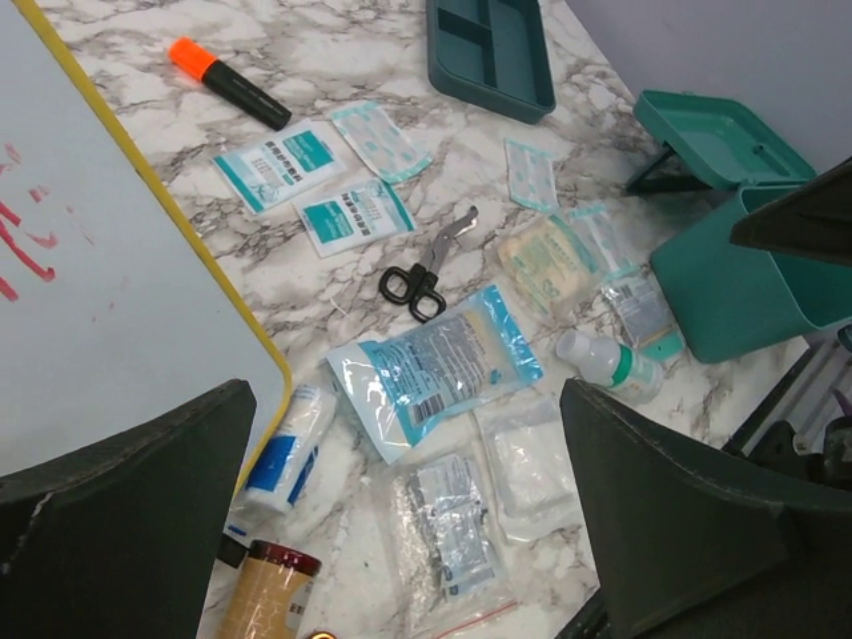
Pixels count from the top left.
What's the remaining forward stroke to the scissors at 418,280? Around 240 millimetres.
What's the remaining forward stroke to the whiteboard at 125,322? Around 63 millimetres.
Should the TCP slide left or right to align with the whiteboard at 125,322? Left.
